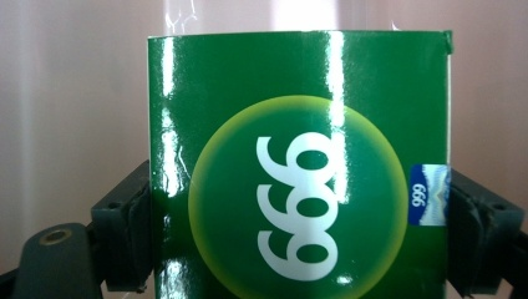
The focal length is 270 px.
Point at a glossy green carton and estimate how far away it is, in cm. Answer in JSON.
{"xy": [299, 116], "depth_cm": 6.7}
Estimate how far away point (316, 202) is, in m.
0.068
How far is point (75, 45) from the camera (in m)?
0.192
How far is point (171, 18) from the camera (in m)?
0.194
